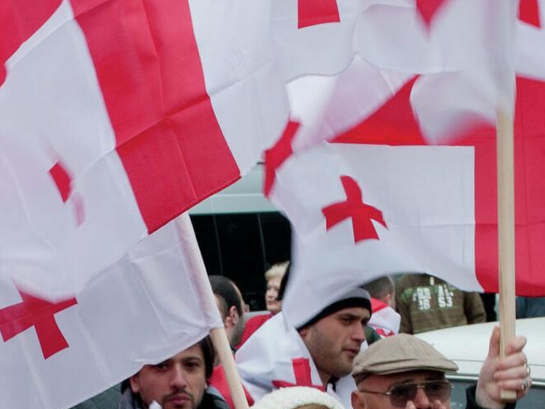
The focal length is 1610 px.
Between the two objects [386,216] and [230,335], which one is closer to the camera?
[386,216]

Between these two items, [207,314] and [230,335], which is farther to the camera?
[230,335]

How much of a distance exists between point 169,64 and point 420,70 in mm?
668

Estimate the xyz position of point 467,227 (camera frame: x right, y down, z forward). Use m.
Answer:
(0.58, 0.07, 4.75)

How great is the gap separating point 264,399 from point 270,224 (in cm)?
1169

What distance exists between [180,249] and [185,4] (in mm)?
952

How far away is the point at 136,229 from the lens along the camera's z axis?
4081 mm

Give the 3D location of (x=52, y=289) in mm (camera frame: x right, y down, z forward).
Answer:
(-571, 222, 4176)

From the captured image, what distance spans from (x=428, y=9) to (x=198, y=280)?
109 centimetres

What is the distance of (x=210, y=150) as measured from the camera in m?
3.95

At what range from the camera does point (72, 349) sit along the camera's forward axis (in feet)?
15.2

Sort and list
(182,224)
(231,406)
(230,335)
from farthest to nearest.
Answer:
(230,335) > (231,406) > (182,224)

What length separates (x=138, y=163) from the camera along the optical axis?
4041mm

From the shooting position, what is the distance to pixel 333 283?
187 inches

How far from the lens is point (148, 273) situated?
186 inches

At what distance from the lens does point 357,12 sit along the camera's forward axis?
13.7 feet

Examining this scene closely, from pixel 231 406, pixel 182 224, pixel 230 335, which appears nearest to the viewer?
pixel 182 224

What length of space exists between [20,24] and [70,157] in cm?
38

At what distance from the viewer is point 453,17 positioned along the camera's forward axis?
415 cm

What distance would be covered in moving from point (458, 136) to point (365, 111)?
0.28 m

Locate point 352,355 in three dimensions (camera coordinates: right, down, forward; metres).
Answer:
(0.30, 0.57, 6.08)

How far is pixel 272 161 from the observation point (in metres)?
4.76
